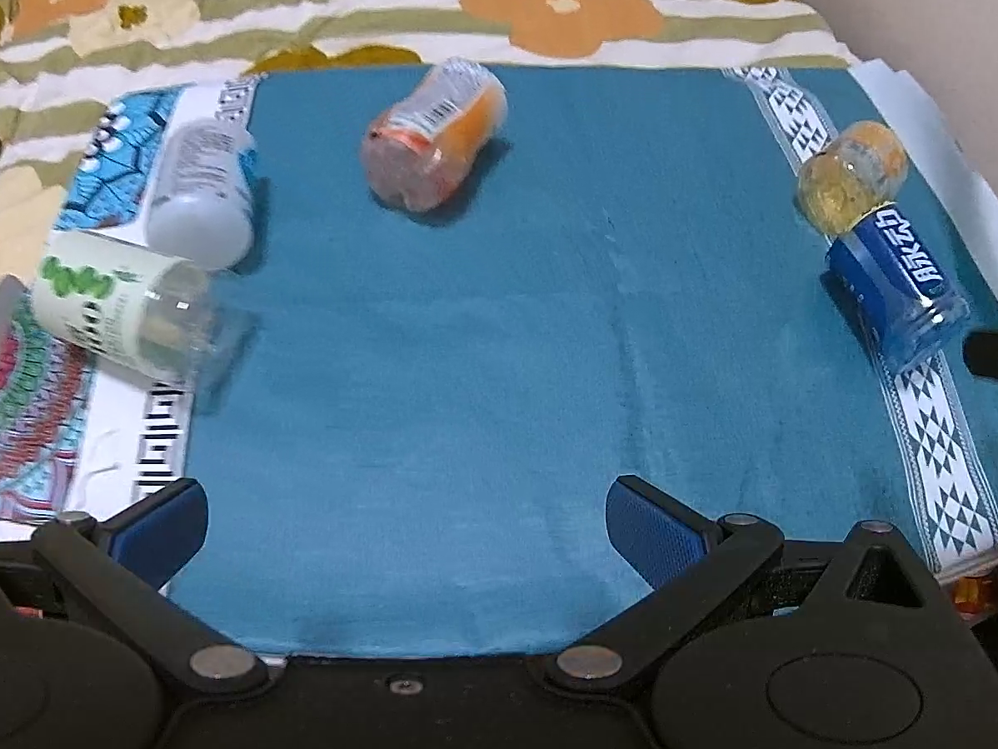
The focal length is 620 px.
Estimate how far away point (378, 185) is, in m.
0.345
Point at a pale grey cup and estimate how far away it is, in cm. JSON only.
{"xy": [207, 185], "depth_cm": 30.3}
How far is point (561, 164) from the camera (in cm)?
37.3
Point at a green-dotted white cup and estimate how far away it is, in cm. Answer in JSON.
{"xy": [124, 306], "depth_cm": 26.5}
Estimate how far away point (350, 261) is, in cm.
34.2
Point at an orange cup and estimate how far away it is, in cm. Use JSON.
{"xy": [436, 143], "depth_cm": 31.5}
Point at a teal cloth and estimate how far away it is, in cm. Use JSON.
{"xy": [461, 364], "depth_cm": 30.7}
